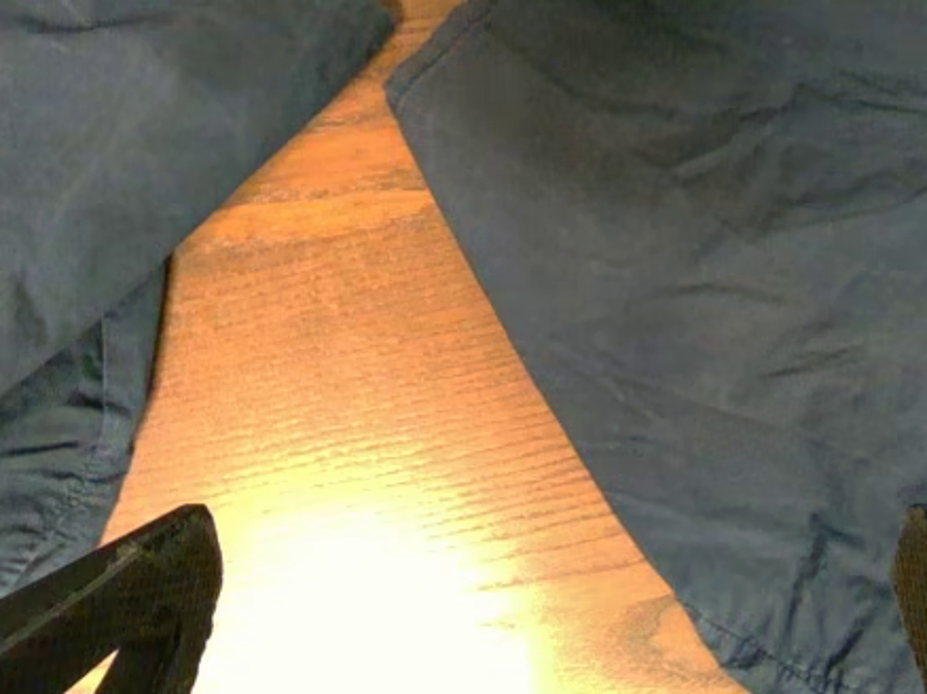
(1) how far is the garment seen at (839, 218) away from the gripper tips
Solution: roughly 0.250 meters
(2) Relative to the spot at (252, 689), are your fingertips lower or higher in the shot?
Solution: higher
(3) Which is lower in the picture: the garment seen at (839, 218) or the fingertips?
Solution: the fingertips
